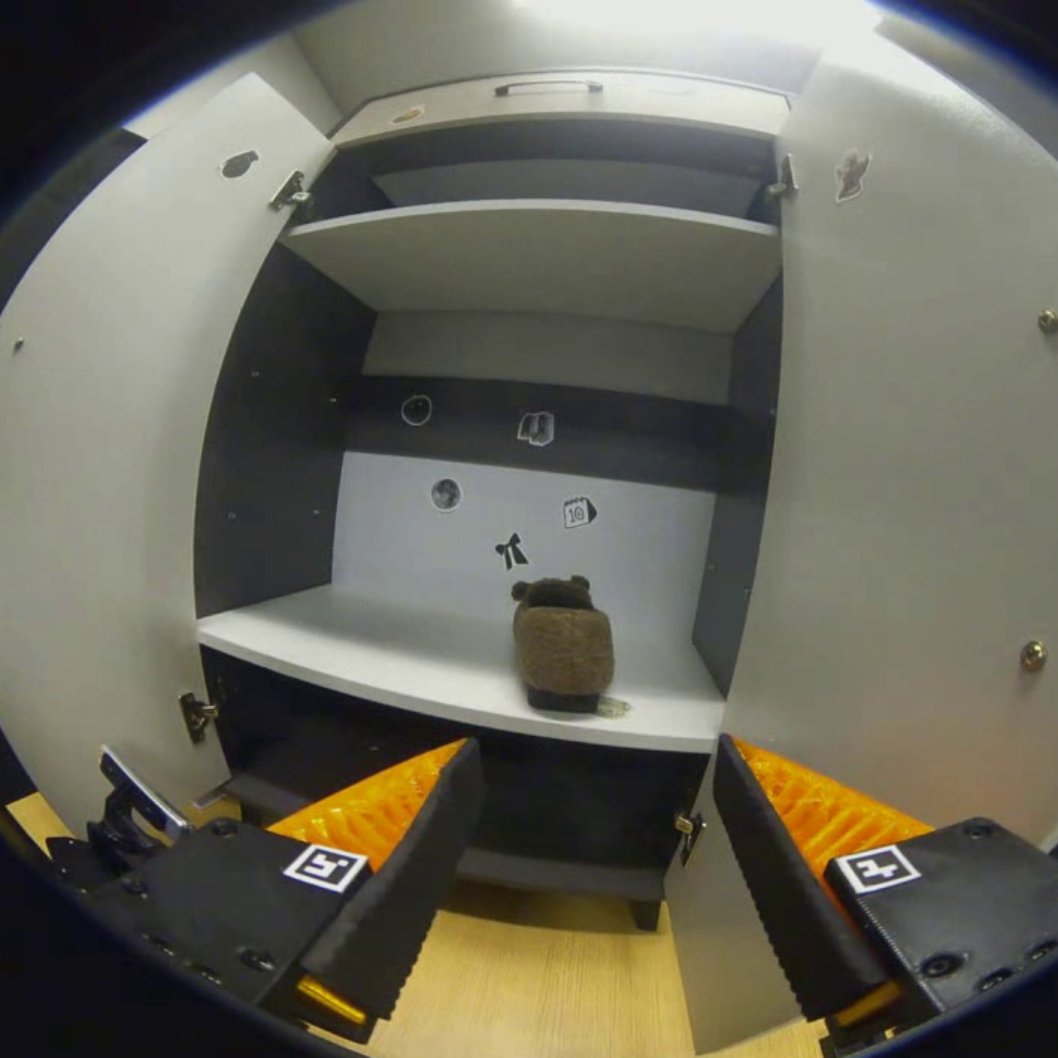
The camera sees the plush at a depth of three hundred twenty-five millimetres.
